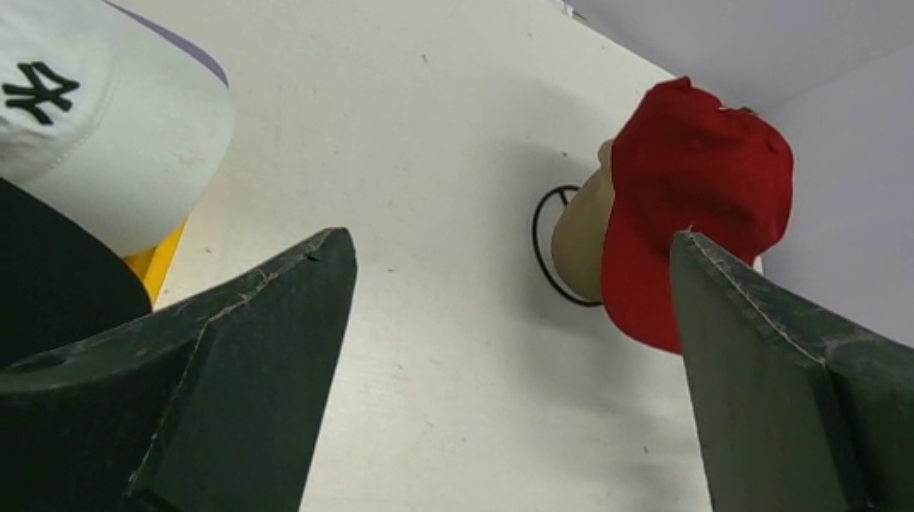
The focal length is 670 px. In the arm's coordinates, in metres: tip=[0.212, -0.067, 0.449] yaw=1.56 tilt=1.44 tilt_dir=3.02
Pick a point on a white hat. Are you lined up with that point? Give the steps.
White hat: pixel (86, 113)
Spot straight below the gripper: (109, 441)
Error right in the image ≈ -0.082 m
Error up in the image ≈ 0.168 m
Image right, in the arm's axes = (cos(yaw), sin(yaw)) = (cos(1.56), sin(1.56)) = (0.011, 1.000)
Image up, in the arm's axes = (-sin(yaw), cos(yaw)) = (-1.000, 0.011)
Move = error right × image right + error up × image up = -0.082 × (0.011, 1.000) + 0.168 × (-1.000, 0.011) = (-0.169, -0.080) m
Target = tip + move = (0.212, -0.067) + (-0.169, -0.080) = (0.043, -0.147) m
Distance to move = √((-0.169)² + (-0.080)²) = 0.187 m
Lined up (within 0.02 m)? 0.187 ≥ 0.02, so no
